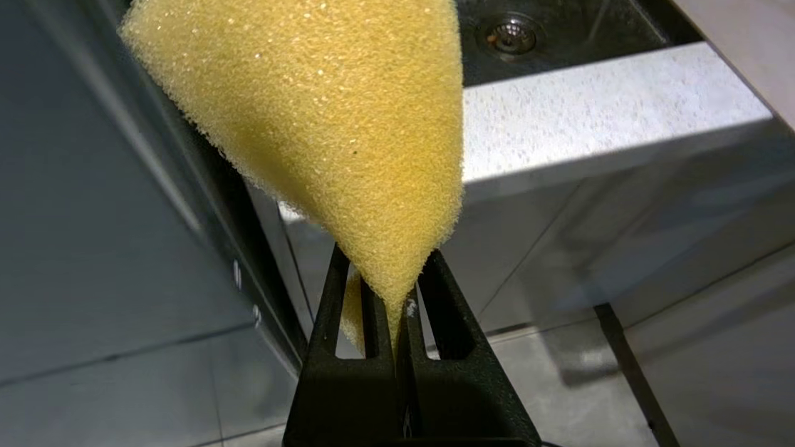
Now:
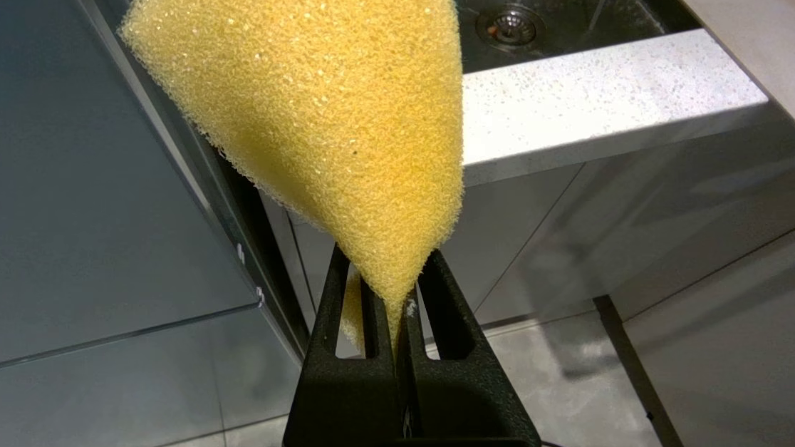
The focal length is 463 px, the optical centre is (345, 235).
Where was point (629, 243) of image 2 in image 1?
[630, 253]
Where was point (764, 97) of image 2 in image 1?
[768, 113]
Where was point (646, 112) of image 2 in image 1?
[648, 129]
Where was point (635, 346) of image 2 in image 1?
[635, 354]
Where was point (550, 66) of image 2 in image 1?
[551, 81]
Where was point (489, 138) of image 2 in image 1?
[490, 154]
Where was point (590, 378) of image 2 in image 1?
[591, 386]
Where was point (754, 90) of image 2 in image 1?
[758, 106]
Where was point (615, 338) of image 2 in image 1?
[616, 346]
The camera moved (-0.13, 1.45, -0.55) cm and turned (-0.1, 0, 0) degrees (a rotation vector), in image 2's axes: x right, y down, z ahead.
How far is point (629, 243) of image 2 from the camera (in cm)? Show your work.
Match in image 1: (630, 253)
Lens distortion: small
Corrected for the turn = (630, 253) rotated by (0.1, 0, 0) degrees = (630, 252)
Disparity in y = 252 - 243 = 9 px, too small to triangulate
Depth ≈ 73.2 cm
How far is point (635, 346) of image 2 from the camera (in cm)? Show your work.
Match in image 1: (635, 354)
Lens distortion: small
Corrected for the turn = (635, 354) rotated by (0.1, 0, 0) degrees = (635, 353)
Disparity in y = 353 - 346 = 7 px, too small to triangulate
Depth ≈ 102.7 cm
